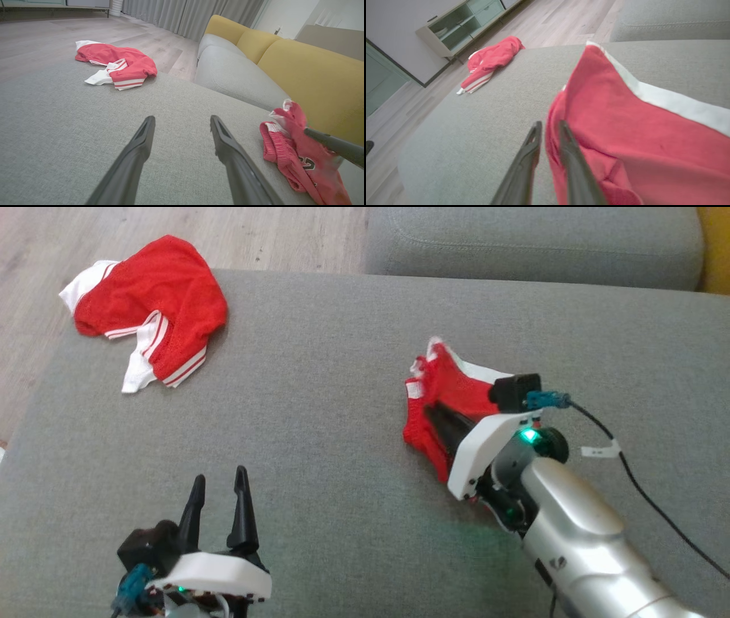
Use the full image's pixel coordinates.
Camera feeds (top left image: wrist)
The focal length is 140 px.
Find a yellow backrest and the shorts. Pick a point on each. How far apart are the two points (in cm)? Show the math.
Yellow backrest: pixel (313, 71), depth ~ 80.7 cm
Shorts: pixel (298, 148), depth ~ 22.9 cm
Difference in the image plane ~ 65.8 cm
Depth difference = 80.7 - 22.9 = 57.8 cm
Total distance = sqrt(difference in the image plane**2 + depth difference**2) = sqrt(65.8**2 + 57.8**2) = 87.6 cm
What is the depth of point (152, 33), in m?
2.51
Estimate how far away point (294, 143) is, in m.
0.24
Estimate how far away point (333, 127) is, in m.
0.61
